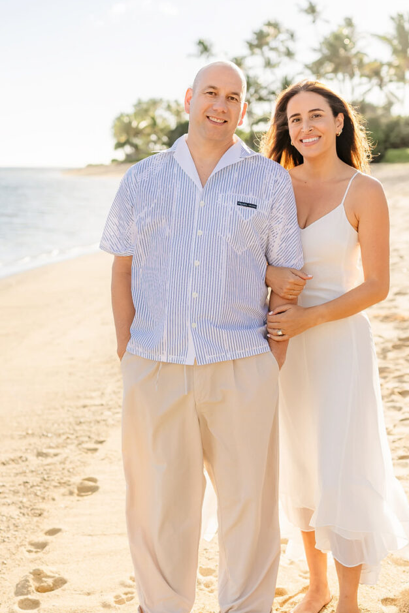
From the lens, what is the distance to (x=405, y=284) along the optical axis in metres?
9.21

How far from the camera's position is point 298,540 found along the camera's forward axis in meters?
3.31

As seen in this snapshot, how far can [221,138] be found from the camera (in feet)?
8.83

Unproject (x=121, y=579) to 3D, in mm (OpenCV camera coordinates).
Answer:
(-383, 1243, 3461)

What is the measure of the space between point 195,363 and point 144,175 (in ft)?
2.41

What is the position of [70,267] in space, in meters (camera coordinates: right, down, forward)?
(-2.93, -0.86, 15.68)

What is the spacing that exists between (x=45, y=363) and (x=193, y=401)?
16.4 ft

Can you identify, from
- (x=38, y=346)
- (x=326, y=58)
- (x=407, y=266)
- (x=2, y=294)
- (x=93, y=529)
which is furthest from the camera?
(x=326, y=58)

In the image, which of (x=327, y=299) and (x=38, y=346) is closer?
(x=327, y=299)

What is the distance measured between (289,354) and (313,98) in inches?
40.3

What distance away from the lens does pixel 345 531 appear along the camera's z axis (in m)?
2.73

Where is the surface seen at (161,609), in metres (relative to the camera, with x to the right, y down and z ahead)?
(-0.17, 1.16, 2.92)

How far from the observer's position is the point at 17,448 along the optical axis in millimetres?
5206

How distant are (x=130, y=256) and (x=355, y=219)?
89 cm

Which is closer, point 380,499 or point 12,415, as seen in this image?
point 380,499

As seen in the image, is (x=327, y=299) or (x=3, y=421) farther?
(x=3, y=421)

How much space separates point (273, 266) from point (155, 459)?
86cm

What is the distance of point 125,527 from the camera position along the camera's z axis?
3986mm

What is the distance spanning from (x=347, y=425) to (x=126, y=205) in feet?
3.82

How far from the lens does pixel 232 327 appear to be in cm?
268

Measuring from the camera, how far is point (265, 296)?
282 centimetres

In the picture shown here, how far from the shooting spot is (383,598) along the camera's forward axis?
10.1ft

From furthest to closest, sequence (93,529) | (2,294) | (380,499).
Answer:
1. (2,294)
2. (93,529)
3. (380,499)
